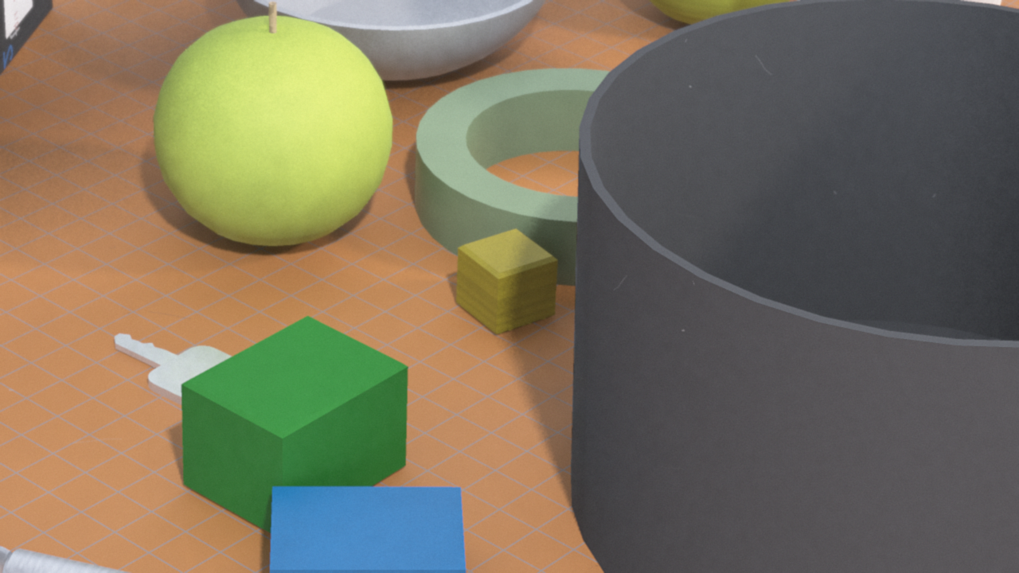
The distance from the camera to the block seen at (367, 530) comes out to 83.1 cm.
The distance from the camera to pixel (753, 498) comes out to 79.0 cm.
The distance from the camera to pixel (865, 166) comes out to 94.2 cm.
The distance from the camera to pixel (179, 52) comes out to 112.3 cm.
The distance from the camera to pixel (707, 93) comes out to 90.7 cm.
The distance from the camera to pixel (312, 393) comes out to 86.0 cm.
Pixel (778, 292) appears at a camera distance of 95.8 cm.
